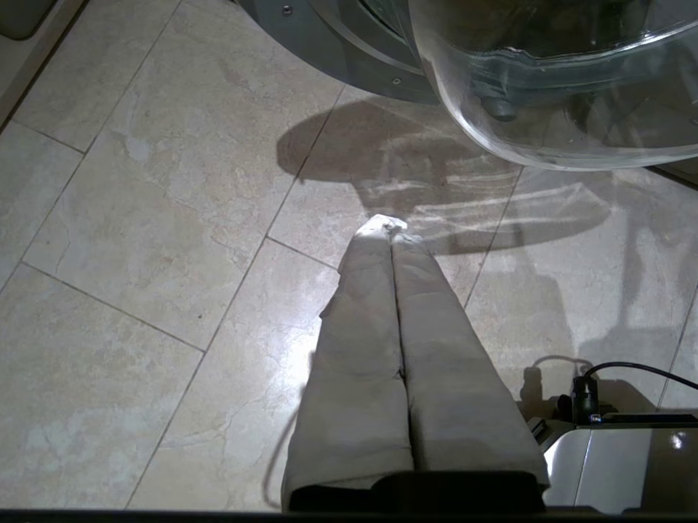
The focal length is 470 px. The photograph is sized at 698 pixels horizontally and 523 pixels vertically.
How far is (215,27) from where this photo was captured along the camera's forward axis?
0.823m

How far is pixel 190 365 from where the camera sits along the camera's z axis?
0.704 metres

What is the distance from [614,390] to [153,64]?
0.914 m

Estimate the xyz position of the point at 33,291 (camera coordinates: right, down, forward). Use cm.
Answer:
(-48.7, 4.7, 72.0)

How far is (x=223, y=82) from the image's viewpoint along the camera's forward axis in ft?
2.628

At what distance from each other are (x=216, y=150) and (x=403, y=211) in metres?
0.321

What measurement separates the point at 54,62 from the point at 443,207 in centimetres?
70.1

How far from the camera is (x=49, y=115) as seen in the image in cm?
77.8

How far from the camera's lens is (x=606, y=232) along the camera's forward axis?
768mm

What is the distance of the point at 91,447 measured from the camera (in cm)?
67.6

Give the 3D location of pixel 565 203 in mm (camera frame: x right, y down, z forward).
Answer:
(355, -96, 775)

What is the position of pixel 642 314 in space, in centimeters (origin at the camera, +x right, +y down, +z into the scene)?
(46.3, 8.4, 74.2)

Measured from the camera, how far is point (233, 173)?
30.21 inches

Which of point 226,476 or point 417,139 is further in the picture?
point 417,139

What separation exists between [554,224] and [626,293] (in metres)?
0.156

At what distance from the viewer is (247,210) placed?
0.755 metres

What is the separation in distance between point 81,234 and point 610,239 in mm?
846

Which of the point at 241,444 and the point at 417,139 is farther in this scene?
the point at 417,139

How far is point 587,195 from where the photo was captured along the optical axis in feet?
2.558

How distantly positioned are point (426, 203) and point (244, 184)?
0.970 ft
